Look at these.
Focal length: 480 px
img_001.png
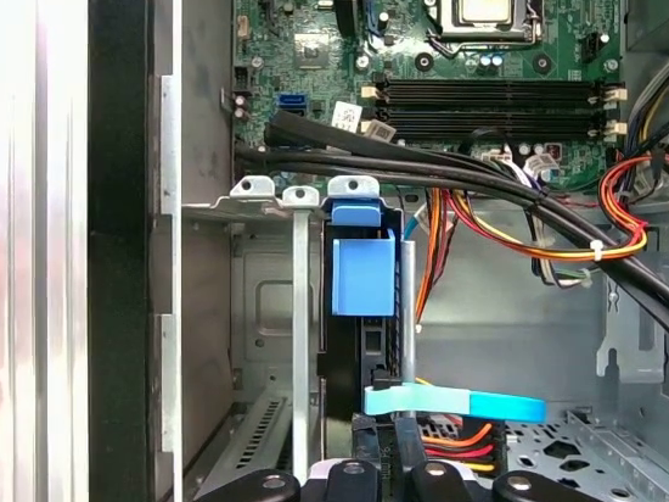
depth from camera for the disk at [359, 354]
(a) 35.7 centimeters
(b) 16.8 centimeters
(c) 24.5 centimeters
(b) 16.8 centimeters
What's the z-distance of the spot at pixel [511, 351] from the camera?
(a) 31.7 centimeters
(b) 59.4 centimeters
(a) 31.7 centimeters
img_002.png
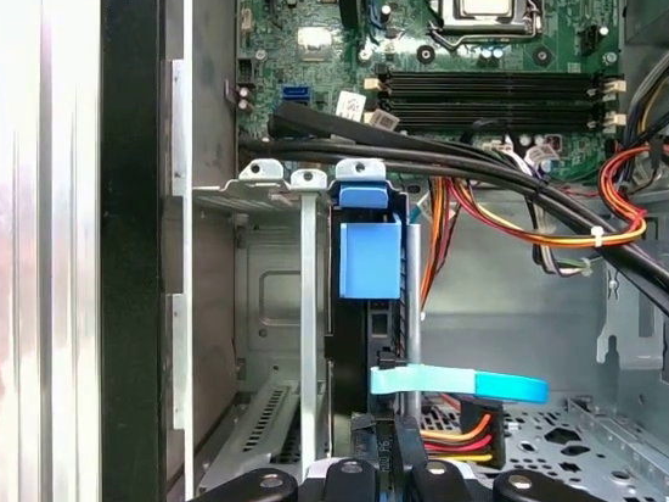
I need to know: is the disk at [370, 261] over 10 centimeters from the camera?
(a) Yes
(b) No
(a) Yes
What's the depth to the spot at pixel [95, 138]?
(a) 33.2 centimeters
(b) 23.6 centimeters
(a) 33.2 centimeters
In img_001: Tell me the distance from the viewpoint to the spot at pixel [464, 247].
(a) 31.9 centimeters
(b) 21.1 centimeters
(a) 31.9 centimeters
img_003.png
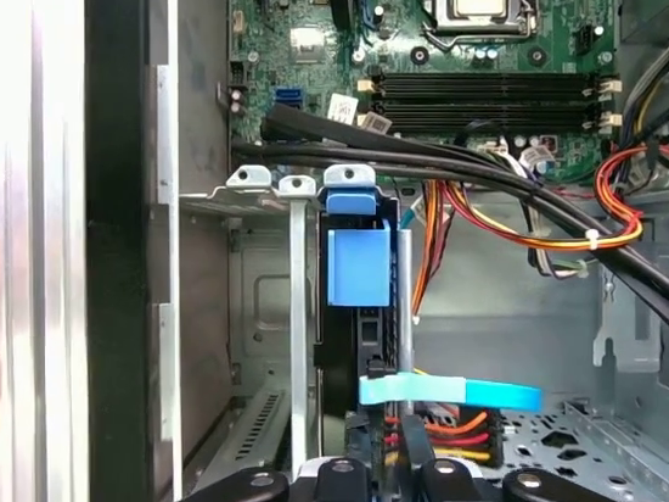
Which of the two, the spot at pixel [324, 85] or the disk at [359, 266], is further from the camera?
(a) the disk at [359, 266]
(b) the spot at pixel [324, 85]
(b) the spot at pixel [324, 85]
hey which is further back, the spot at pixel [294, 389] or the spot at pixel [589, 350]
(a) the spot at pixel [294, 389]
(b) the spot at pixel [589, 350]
(b) the spot at pixel [589, 350]
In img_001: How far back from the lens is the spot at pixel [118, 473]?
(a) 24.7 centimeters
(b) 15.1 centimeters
(b) 15.1 centimeters
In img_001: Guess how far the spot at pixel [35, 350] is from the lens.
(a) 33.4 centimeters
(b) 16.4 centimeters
(a) 33.4 centimeters
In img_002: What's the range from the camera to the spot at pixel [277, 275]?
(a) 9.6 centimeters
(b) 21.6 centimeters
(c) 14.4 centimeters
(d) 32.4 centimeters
(d) 32.4 centimeters
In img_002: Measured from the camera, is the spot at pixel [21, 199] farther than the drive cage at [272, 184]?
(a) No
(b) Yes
(b) Yes
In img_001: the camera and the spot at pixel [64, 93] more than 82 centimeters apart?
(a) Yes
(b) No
(b) No
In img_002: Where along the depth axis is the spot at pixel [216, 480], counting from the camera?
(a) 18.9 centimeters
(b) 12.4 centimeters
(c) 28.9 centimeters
(a) 18.9 centimeters
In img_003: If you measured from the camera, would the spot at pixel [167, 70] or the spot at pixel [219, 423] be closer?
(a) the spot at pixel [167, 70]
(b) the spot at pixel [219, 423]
(a) the spot at pixel [167, 70]
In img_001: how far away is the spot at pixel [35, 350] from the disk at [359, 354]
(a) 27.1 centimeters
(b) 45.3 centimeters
(a) 27.1 centimeters
